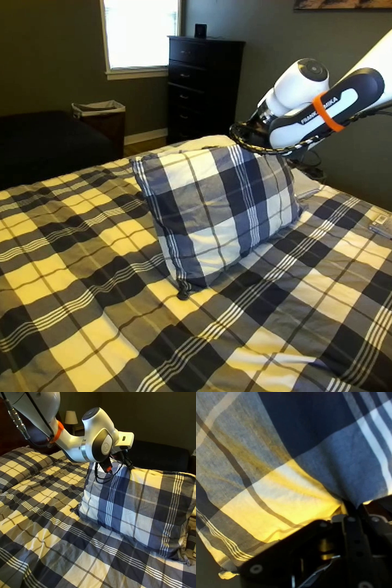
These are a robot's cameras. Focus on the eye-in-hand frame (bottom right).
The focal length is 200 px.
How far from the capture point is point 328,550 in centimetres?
12.2

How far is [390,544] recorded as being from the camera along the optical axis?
9.0cm

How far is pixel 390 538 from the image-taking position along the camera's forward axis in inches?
3.74

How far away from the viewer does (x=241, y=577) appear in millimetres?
83

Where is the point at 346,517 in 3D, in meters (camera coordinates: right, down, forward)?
(0.034, 0.018, 0.128)

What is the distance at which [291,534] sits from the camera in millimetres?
111

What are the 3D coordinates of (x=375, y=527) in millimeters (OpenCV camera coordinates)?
(48, 22, 114)

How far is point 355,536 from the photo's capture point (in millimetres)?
99

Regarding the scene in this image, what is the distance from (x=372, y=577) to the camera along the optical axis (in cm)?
7.0

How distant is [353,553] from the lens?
8.6cm

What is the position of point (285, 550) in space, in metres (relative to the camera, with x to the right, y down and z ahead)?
(-0.004, 0.029, 0.098)

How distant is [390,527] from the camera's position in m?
0.116

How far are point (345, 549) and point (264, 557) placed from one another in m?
0.038
